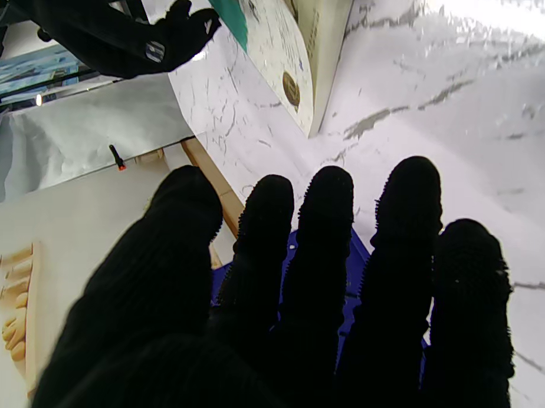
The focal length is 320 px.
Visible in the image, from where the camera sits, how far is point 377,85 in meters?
0.171

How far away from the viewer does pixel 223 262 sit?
2.682 ft

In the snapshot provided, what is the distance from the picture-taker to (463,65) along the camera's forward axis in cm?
12.2

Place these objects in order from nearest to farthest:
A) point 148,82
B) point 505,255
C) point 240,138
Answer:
point 505,255 < point 240,138 < point 148,82

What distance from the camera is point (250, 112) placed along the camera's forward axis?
15.21 inches

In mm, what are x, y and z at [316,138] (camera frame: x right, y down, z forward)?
(36, -53, 261)

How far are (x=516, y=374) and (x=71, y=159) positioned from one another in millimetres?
2516

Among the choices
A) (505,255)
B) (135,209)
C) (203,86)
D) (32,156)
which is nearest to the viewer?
(505,255)

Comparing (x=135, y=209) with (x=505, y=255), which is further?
(x=135, y=209)

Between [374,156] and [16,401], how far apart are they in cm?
81.3

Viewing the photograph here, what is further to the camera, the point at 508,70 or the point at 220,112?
the point at 220,112

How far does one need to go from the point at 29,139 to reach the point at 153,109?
930mm

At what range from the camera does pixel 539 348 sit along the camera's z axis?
138 millimetres

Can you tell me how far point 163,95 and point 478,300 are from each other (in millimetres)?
2789

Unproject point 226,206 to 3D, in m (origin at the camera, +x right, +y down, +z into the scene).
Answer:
(-0.133, 0.008, 0.973)

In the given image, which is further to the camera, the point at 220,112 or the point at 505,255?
the point at 220,112

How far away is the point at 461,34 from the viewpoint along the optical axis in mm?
118

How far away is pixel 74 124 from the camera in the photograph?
249.3 centimetres

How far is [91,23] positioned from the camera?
10.16 inches

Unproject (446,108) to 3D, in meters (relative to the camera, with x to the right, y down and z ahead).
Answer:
(0.076, -0.042, 0.136)

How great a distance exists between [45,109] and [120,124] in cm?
84.4

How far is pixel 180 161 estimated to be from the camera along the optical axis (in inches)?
44.67

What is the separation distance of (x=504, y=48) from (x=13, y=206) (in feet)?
4.314
